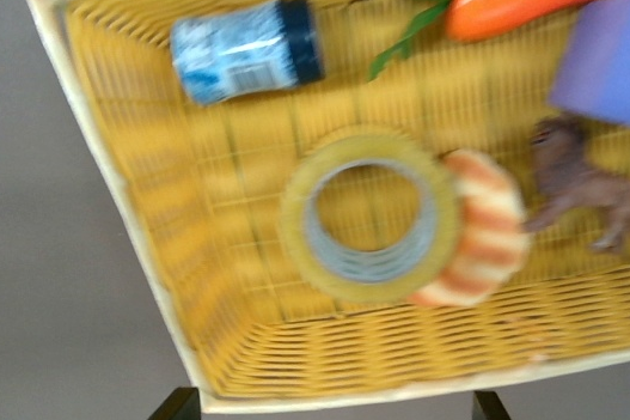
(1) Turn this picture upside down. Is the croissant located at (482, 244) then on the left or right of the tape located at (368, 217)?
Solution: Left
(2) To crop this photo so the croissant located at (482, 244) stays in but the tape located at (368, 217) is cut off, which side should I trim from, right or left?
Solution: Left
